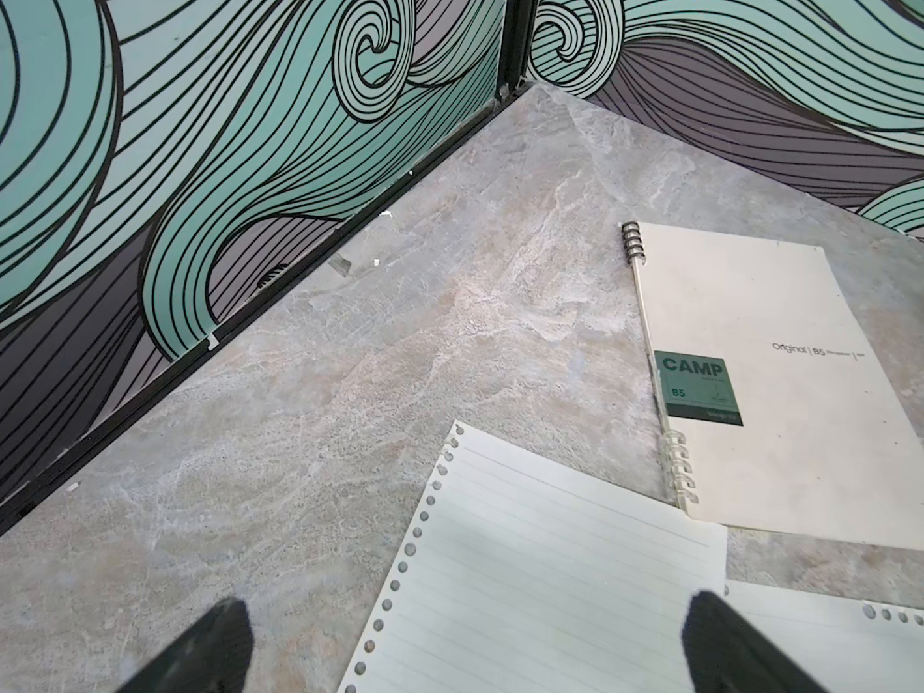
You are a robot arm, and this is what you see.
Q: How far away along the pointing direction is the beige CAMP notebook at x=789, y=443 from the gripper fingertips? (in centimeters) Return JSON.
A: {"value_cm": 18.6}
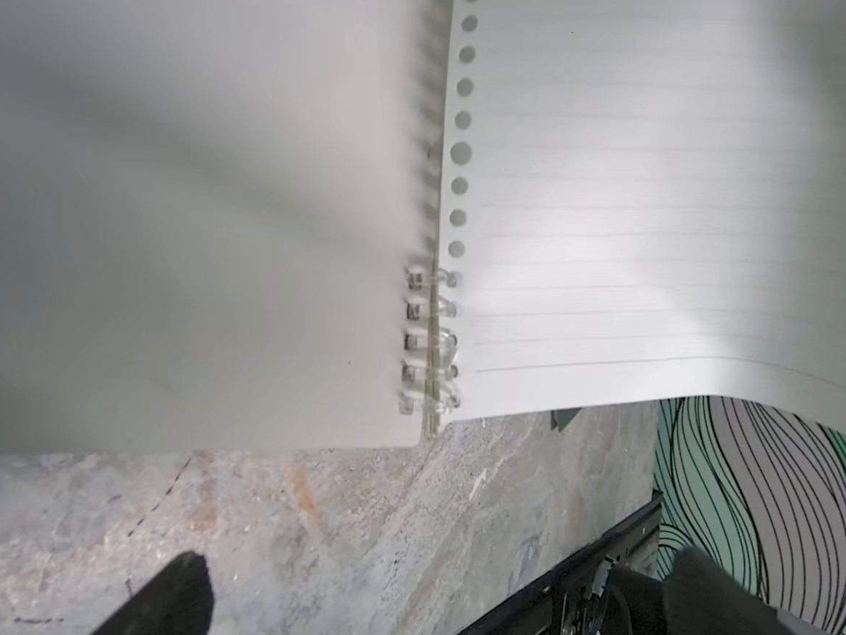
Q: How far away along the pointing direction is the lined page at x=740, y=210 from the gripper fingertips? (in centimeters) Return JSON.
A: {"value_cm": 9.1}
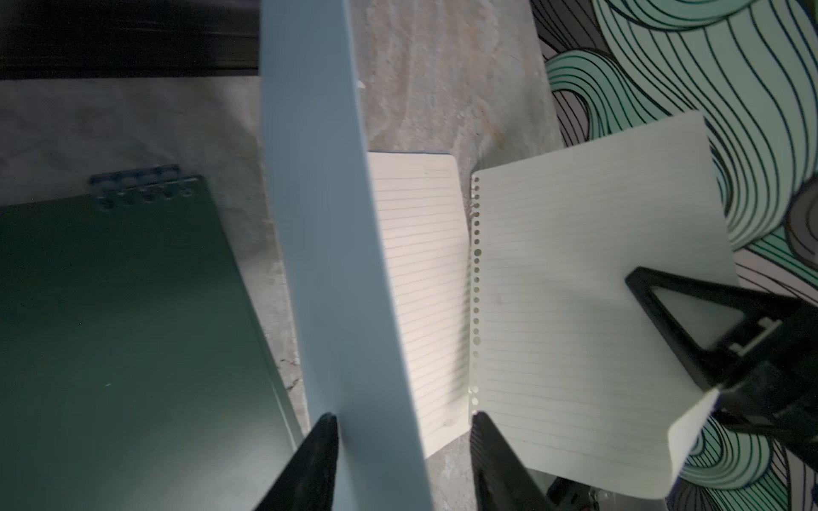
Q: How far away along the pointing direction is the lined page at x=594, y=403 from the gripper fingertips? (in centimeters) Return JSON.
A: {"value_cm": 8.9}
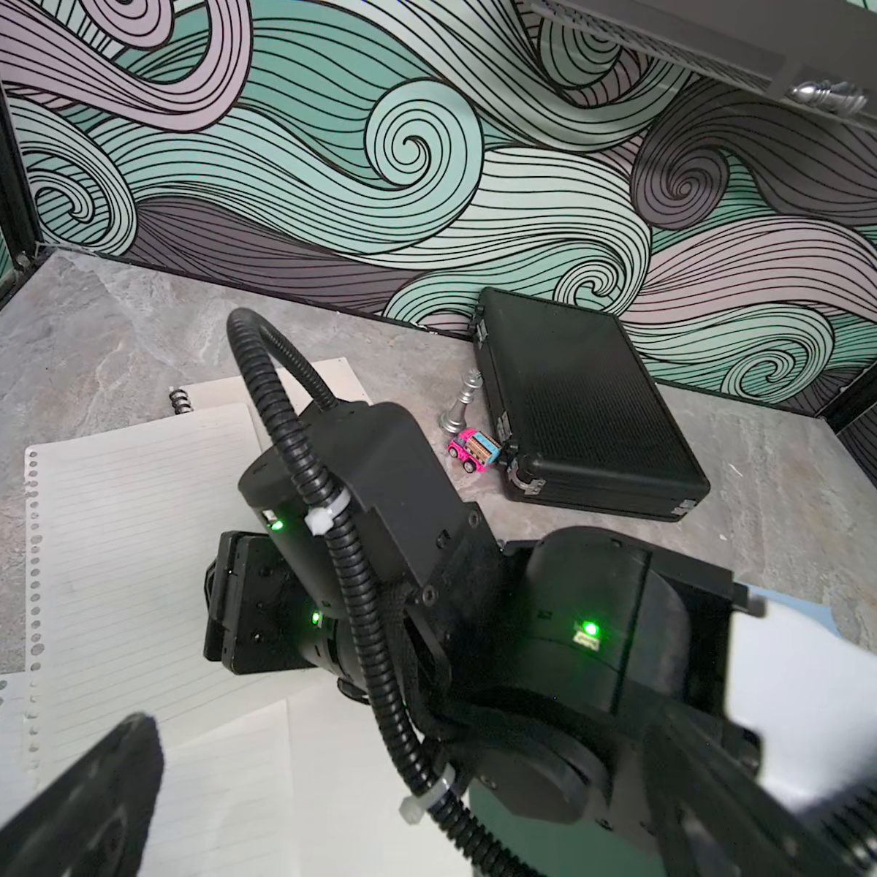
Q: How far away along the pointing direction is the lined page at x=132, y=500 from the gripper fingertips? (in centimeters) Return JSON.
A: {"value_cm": 28.1}
